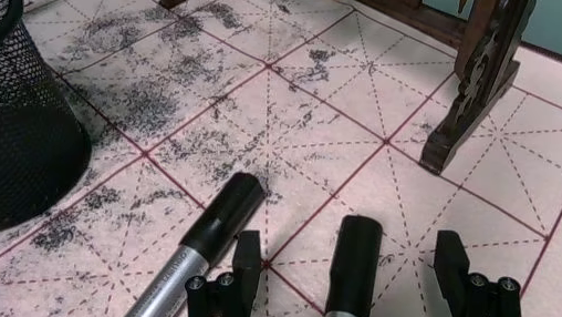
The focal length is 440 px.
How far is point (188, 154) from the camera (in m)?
0.251
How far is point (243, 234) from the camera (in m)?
0.156
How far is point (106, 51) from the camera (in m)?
0.316
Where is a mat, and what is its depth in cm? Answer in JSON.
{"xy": [531, 174], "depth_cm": 24.6}
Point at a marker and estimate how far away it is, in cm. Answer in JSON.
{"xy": [347, 284], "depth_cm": 18.4}
